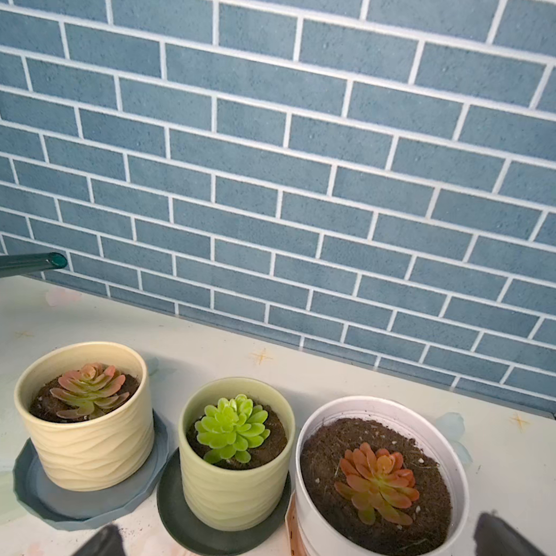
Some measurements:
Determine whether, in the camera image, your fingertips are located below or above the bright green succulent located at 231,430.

Below.

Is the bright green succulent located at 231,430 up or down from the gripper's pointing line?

Down.

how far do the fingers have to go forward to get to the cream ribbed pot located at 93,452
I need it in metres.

Approx. 0.17 metres.

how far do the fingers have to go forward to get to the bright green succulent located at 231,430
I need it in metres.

Approx. 0.18 metres.

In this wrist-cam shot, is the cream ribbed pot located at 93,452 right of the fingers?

No.

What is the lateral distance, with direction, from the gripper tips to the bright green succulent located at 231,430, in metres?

0.05 metres to the left.

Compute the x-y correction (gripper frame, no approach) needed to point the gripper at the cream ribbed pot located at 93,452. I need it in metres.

0.17 metres to the left; 0.14 metres down.

